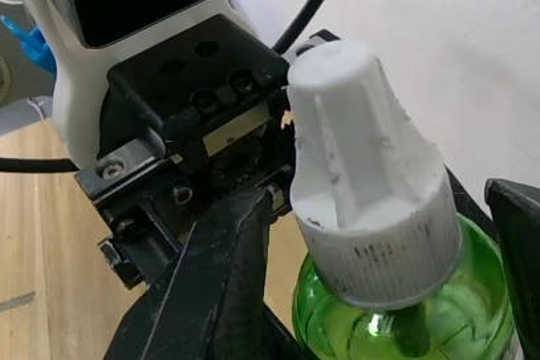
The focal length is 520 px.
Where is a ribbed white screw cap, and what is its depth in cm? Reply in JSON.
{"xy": [358, 180], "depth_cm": 8.5}
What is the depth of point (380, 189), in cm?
8.6
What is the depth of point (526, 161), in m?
0.239
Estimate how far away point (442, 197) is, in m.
0.087
